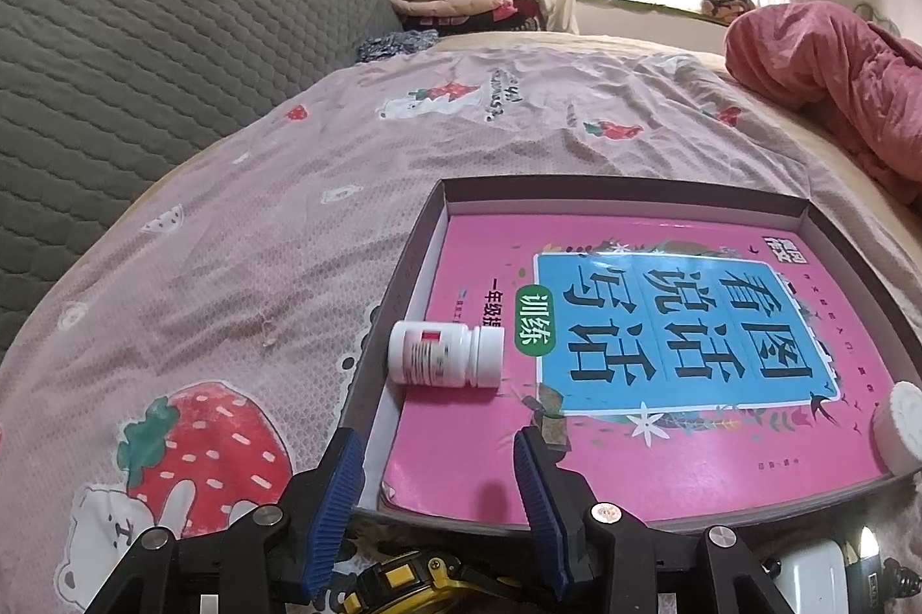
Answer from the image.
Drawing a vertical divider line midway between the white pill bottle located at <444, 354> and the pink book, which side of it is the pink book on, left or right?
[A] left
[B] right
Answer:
B
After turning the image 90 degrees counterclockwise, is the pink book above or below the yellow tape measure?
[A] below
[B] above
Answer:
B
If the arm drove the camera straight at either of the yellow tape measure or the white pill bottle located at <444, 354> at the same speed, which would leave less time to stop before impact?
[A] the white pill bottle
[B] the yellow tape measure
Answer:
B
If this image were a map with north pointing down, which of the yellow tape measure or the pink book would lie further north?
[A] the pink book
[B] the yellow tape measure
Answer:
B
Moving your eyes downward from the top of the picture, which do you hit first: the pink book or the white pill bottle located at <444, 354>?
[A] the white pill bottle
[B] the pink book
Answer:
A
